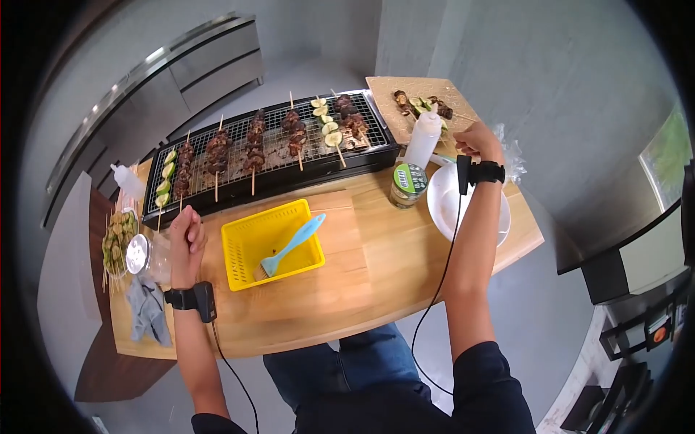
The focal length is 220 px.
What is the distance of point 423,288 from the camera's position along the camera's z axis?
374 mm

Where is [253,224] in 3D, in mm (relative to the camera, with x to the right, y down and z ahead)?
(-180, 17, 351)

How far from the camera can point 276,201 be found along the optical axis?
1.405 ft

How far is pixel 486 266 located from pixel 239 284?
38.7cm

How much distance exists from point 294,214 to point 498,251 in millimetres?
405

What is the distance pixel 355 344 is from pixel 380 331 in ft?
0.234

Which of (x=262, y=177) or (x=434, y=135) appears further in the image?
(x=262, y=177)

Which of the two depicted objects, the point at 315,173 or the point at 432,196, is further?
the point at 315,173

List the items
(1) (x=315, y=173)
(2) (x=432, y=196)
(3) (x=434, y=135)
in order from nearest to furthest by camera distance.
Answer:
1. (3) (x=434, y=135)
2. (2) (x=432, y=196)
3. (1) (x=315, y=173)

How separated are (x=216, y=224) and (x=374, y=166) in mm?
364

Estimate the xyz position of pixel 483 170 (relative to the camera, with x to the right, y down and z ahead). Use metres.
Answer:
(0.207, -0.072, 0.323)

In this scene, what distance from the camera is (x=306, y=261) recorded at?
14.45 inches

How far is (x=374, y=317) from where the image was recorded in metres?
0.348

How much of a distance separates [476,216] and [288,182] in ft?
1.210

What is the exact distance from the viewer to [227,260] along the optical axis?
1.003 feet

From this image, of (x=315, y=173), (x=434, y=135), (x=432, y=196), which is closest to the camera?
(x=434, y=135)

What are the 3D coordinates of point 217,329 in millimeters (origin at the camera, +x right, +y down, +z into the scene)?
(-263, 215, 312)

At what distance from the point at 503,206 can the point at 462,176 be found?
0.510ft

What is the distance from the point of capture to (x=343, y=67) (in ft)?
6.304

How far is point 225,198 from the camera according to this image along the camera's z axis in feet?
1.390

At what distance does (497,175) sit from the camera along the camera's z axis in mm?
297

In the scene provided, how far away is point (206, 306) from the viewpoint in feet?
0.928
